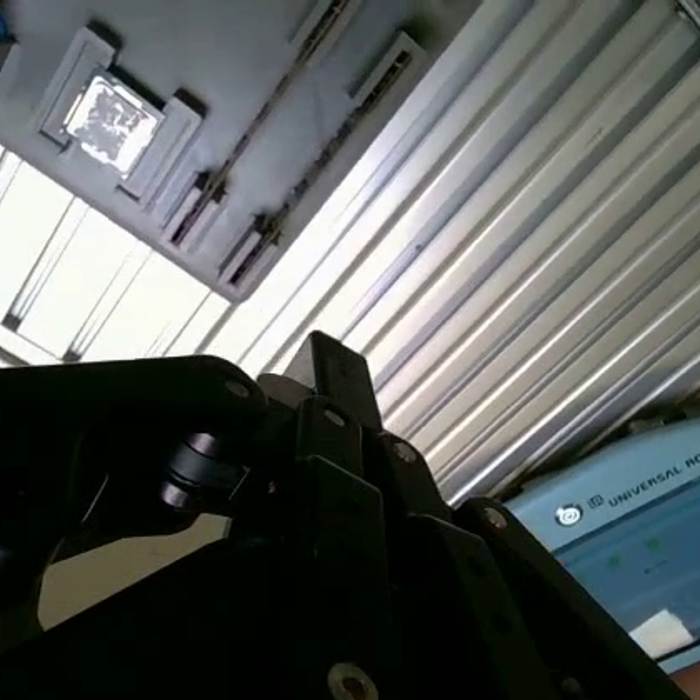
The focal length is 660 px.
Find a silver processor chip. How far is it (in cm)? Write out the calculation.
Pixel: (112, 120)
Opposite edges: (78, 100), (145, 147)
Apparent size = √((145 − 78)² + (147 − 100)²) = 82 px
Actual size ≈ 3.6 cm
Depth = focal length × actual size / apparent size = 660 × 3.6 / 82 = 29.0 cm
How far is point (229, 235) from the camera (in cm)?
34.8
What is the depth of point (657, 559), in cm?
43.3
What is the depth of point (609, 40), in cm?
30.5
